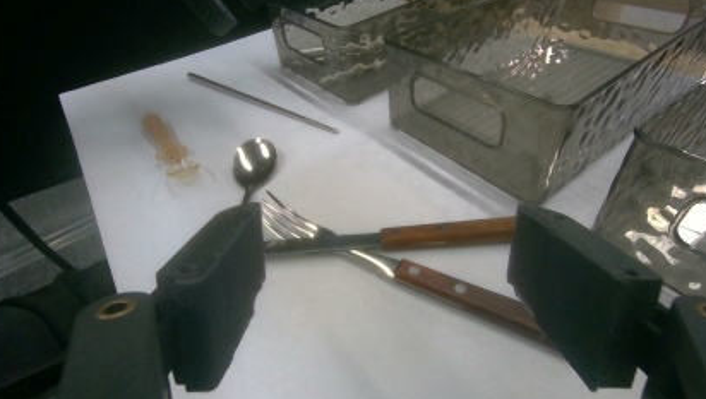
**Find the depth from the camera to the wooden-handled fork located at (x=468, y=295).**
195 mm

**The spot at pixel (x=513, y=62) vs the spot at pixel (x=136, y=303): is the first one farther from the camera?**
yes

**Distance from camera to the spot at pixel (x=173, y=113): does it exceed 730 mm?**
no

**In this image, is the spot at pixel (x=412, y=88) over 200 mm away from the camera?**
yes

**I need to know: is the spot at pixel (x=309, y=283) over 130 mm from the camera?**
yes

